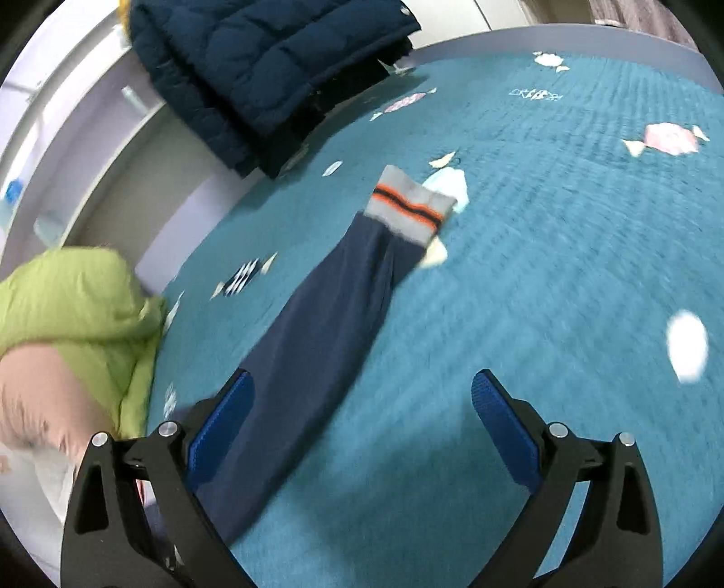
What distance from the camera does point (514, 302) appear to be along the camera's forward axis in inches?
6.26

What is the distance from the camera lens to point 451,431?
137 millimetres

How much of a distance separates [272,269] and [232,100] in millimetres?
328

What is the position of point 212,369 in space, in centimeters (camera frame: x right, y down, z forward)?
(-19.2, 9.6, 31.5)

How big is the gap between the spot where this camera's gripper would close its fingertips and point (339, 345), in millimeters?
69

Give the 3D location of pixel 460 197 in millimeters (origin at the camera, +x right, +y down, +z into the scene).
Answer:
(93, -91, 241)

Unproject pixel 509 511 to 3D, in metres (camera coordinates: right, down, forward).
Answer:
(0.075, 0.109, 0.094)

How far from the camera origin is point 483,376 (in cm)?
9.9

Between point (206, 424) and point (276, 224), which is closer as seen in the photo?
point (206, 424)

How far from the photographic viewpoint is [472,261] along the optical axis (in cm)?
19.5

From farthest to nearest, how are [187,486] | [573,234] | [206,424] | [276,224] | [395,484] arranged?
[276,224], [573,234], [395,484], [206,424], [187,486]

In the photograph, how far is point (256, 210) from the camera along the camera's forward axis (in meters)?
0.58

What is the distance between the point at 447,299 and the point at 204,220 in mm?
800

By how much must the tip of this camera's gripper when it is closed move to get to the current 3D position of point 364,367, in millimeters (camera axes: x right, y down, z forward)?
(1, 16, 66)

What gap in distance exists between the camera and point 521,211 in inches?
7.56

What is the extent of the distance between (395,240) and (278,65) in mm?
473

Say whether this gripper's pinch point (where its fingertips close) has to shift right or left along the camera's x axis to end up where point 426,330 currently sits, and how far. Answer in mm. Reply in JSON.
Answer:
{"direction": "right", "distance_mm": 43}

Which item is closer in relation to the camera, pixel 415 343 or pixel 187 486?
pixel 187 486

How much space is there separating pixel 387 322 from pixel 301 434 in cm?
10.5

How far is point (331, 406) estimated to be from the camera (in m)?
0.18

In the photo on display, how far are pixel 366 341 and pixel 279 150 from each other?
0.48 m

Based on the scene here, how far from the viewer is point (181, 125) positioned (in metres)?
0.57

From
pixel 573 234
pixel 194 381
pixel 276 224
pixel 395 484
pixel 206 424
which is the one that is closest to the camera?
pixel 206 424

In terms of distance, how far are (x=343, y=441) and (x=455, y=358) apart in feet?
0.30

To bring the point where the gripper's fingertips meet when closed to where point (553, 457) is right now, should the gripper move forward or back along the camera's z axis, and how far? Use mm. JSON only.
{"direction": "back", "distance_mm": 76}

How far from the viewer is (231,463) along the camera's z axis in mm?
185

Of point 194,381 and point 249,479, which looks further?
point 194,381
